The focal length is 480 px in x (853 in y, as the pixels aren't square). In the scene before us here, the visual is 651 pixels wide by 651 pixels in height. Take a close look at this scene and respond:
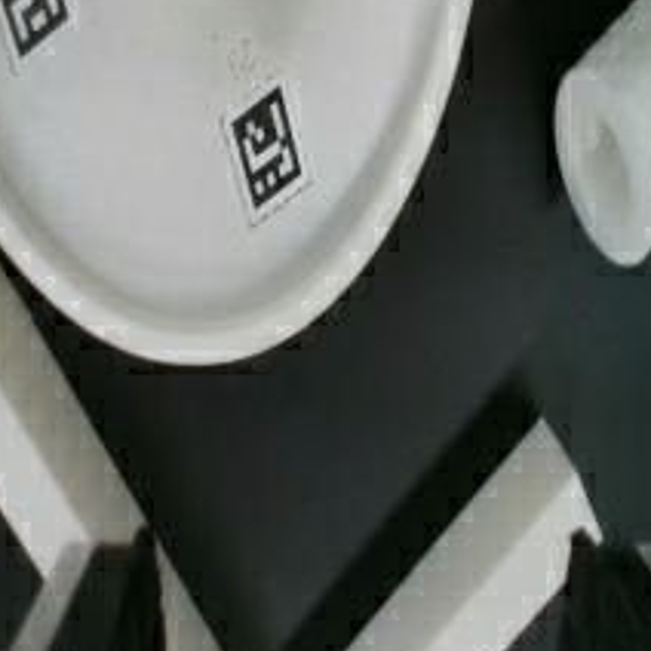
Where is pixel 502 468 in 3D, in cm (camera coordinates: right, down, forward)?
(7.3, 3.3, 20.2)

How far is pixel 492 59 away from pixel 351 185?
0.059m

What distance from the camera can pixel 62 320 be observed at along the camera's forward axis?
0.633ft

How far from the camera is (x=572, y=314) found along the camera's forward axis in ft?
0.652

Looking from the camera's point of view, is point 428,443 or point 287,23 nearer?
point 287,23

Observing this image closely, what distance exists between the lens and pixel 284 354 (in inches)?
7.81

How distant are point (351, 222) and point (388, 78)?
1.28 inches

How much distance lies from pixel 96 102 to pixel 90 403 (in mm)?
68

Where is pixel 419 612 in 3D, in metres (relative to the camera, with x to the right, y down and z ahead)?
(0.039, 0.067, 0.200)

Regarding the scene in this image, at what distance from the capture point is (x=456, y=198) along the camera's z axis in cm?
18.9

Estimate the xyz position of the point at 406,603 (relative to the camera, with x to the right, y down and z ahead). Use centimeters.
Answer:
(3.4, 6.6, 20.5)

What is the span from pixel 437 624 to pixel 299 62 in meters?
0.134

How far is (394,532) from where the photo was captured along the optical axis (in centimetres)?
21.3

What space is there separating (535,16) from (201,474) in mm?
166

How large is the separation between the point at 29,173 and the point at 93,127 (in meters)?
0.025

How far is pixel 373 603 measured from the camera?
219 millimetres

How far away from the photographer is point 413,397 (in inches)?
7.97

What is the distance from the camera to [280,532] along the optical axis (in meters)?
0.211

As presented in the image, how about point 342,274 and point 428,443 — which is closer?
point 342,274

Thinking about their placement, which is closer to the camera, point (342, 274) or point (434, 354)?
point (342, 274)

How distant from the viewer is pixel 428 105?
177mm
